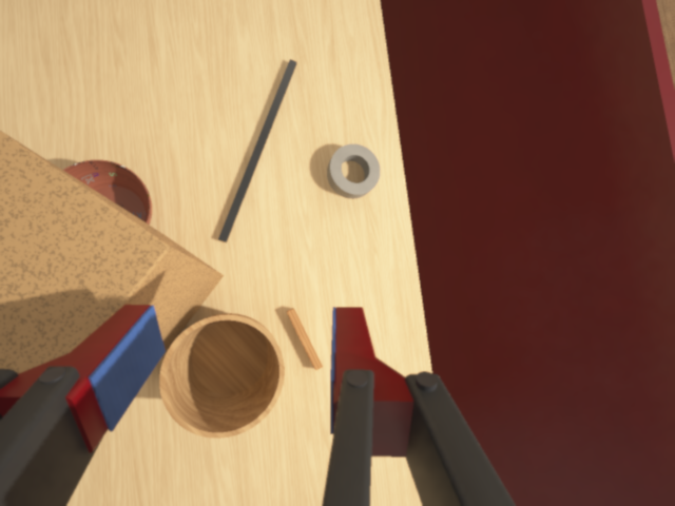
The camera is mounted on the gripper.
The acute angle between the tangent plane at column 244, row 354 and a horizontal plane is 0°.
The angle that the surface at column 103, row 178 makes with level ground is 62°.
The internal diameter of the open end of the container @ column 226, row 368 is 3 inches.
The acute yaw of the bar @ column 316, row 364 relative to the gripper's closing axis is 62°.
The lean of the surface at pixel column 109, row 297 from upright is 90°.
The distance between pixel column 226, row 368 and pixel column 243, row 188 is 7 inches.
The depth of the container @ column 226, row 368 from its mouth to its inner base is 3 inches.
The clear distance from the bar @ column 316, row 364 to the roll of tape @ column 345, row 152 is 5 inches.
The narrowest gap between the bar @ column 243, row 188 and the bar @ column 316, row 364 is 4 inches.
